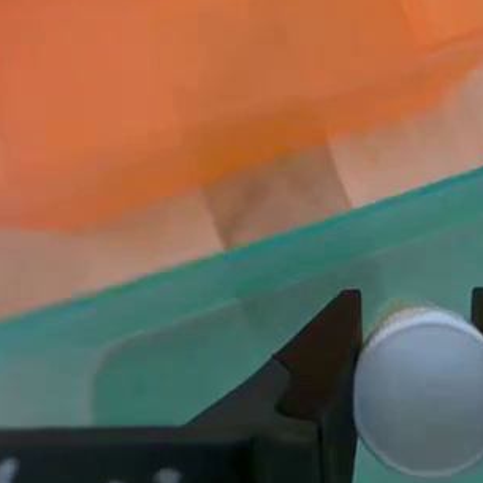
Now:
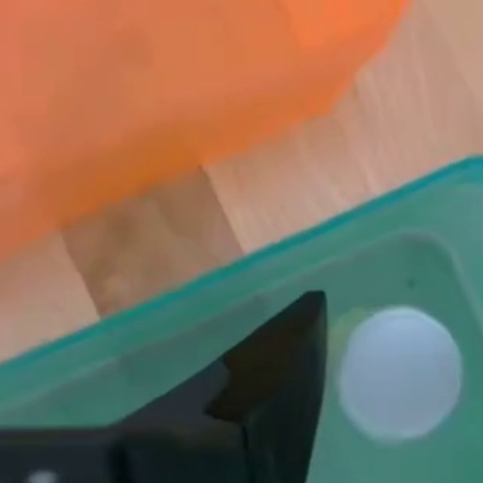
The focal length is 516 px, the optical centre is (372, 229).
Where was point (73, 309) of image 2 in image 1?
[204, 246]
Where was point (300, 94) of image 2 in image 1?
[413, 84]
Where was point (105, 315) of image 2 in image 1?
[233, 260]
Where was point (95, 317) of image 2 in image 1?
[225, 261]
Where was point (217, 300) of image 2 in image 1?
[330, 256]
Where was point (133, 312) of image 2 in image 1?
[257, 260]
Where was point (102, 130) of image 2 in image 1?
[243, 101]
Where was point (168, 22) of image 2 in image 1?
[306, 16]
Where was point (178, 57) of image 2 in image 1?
[312, 45]
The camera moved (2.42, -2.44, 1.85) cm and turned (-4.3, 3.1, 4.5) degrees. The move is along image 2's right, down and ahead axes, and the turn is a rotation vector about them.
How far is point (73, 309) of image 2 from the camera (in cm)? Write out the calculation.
Match in image 1: (204, 246)
Lens distortion: small
Corrected for the turn = (204, 246) rotated by (4.3, -3.1, -4.5) degrees = (173, 222)
Parallax in x = 173 − 73 = 100 px
Pixels from centre = 173 − 372 = -199 px
Depth = (focal length × move right − pixels from centre × move ahead) / parallax = (516 × 2.42 − (-199) × 1.85) / 100 = (1248.72 − (-368.15)) / 100 = 1616.87 / 100 = 16.2 cm
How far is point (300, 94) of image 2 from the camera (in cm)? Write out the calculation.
Match in image 1: (413, 84)
Lens distortion: small
Corrected for the turn = (413, 84) rotated by (4.3, -3.1, -4.5) degrees = (372, 40)
Parallax in x = 372 − 300 = 72 px
Pixels from centre = 372 − 372 = 0 px
Depth = (focal length × move right − pixels from centre × move ahead) / parallax = (516 × 2.42 − 0 × 1.85) / 72 = (1248.72 − 0) / 72 = 1248.72 / 72 = 17.3 cm
